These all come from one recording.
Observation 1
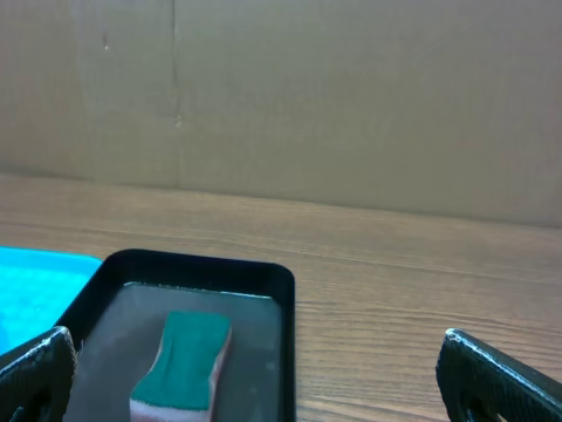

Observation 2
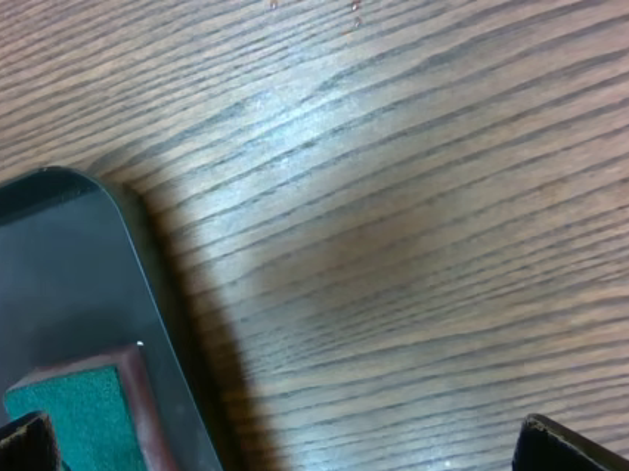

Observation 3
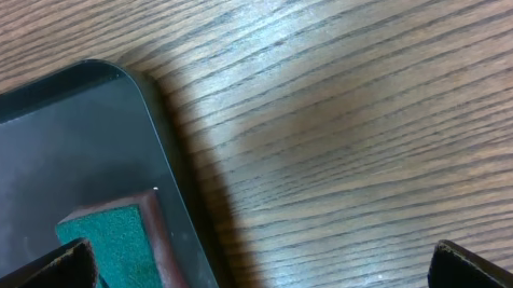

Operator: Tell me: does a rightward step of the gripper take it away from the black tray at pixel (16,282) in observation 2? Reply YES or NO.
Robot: YES
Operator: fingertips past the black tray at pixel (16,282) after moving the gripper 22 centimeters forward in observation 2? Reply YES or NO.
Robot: YES
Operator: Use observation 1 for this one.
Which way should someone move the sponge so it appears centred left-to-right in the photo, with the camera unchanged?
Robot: right
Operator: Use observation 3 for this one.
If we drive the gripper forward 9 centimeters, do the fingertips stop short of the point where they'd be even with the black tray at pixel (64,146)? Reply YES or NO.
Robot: YES
